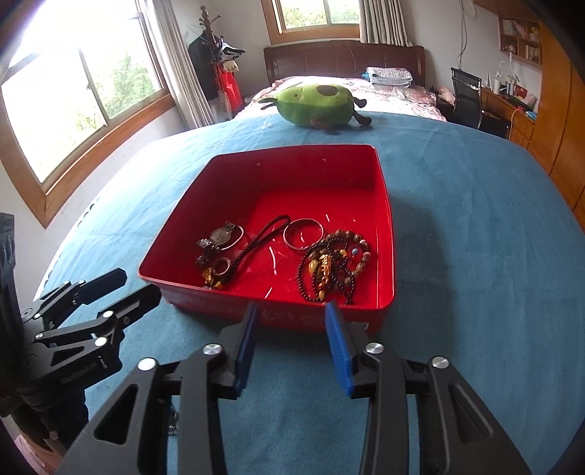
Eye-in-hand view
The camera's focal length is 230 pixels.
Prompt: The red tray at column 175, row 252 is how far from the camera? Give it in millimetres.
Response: 258 millimetres

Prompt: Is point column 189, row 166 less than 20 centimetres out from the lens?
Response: no

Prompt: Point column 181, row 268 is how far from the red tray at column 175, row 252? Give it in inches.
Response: 1.0 inches

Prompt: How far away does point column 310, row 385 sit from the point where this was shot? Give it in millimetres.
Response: 172 millimetres

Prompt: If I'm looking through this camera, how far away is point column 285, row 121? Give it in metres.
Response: 0.527 metres

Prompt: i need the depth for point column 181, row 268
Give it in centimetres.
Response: 27.0 centimetres

